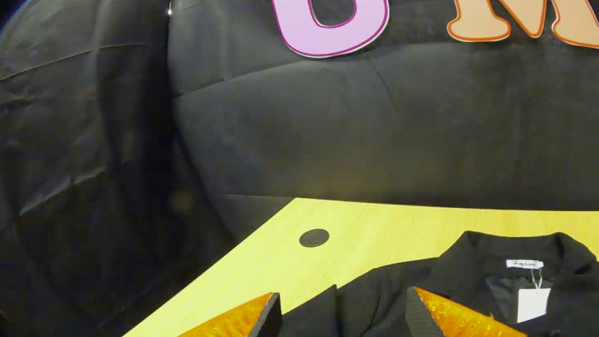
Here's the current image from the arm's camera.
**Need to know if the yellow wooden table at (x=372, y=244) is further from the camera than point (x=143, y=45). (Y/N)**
N

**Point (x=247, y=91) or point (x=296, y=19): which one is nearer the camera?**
point (x=296, y=19)

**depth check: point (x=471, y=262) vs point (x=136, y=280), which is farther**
point (x=136, y=280)

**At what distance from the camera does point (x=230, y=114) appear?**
67.8 centimeters

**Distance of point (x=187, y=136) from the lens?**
78.9 centimeters

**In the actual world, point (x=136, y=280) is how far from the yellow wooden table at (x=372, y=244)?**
88.0 centimeters

